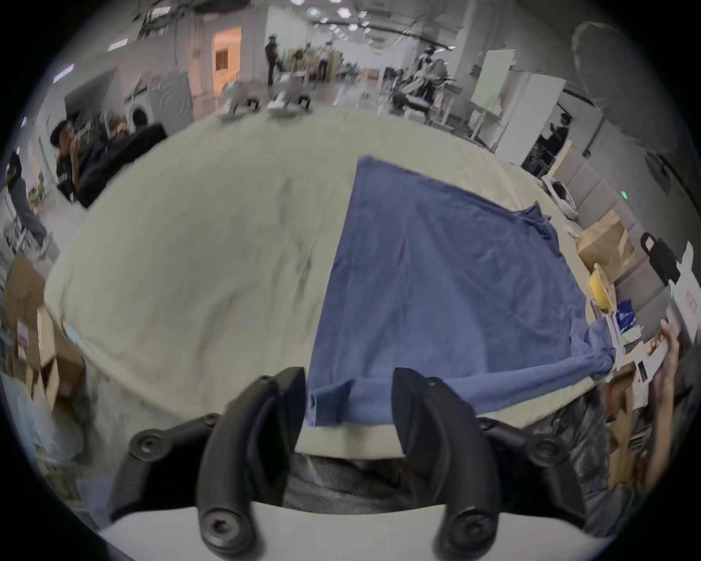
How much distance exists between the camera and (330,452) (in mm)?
153

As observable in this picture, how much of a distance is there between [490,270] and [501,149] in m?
3.715

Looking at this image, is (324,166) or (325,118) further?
(325,118)

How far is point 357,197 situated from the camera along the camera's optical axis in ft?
1.066

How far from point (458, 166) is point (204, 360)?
737 mm

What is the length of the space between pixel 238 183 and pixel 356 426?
0.404m

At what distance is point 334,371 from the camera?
0.182 meters

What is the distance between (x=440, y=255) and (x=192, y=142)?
75.3 centimetres

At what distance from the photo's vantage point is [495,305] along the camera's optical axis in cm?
25.6

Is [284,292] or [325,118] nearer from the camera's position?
[284,292]

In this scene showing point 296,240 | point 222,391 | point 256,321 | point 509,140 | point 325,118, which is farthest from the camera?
point 509,140

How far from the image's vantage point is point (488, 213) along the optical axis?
0.394 m

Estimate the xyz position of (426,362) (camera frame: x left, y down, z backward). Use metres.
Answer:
(-0.081, 0.085, -0.200)

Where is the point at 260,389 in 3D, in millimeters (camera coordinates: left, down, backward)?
(38, 46, -75)

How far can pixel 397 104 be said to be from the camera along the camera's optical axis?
2.866m

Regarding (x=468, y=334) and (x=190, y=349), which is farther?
(x=468, y=334)

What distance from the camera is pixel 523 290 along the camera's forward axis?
0.936 feet

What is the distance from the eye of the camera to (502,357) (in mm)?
213

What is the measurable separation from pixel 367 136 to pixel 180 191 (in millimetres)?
517

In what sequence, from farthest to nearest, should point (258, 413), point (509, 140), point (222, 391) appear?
point (509, 140)
point (222, 391)
point (258, 413)

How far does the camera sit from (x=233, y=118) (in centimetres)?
53.8

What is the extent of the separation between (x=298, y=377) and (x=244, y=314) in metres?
0.127

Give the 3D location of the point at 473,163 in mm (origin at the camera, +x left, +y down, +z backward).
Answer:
(-444, -428, -587)
